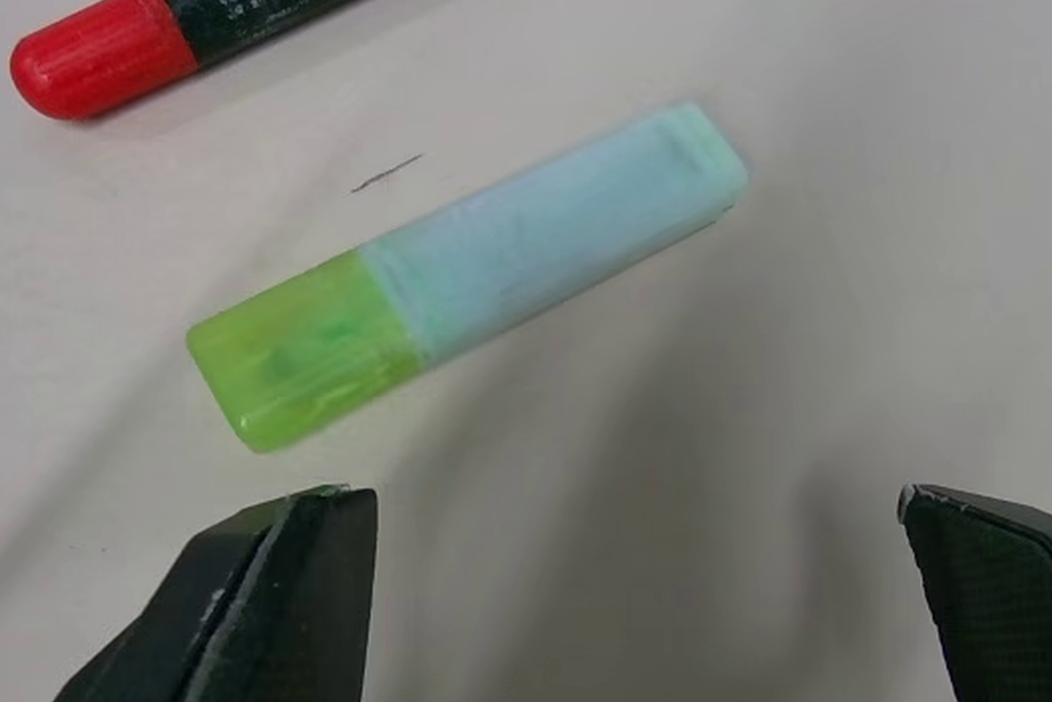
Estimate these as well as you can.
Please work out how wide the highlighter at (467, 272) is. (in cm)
Just about 2.4 centimeters.
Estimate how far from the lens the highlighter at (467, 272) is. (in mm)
Around 135 millimeters.
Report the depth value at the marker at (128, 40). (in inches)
About 5.7 inches.
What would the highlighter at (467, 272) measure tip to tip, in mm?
104 millimeters or so.
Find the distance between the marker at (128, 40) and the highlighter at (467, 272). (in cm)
~8.0 centimeters
